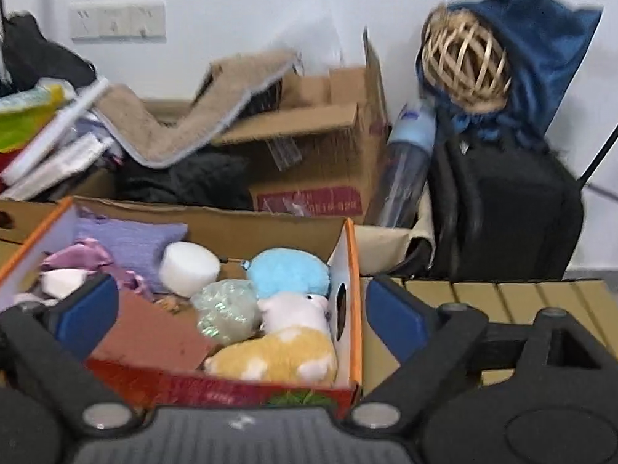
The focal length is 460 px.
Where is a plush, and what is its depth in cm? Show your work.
Position in the image: (274, 269)
Endpoints: (247, 274), (329, 270)
Apparent span = sqrt((329 - 247)^2 + (274 - 270)^2) = 82 px
True span ≈ 8.4 cm
Depth = focal length * true span / apparent span = 460 * 8.4 / 82 = 47.1 cm
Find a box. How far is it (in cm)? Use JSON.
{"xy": [236, 236], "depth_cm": 51.6}
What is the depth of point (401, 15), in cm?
91.4
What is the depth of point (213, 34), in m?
1.011
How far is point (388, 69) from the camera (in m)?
0.970
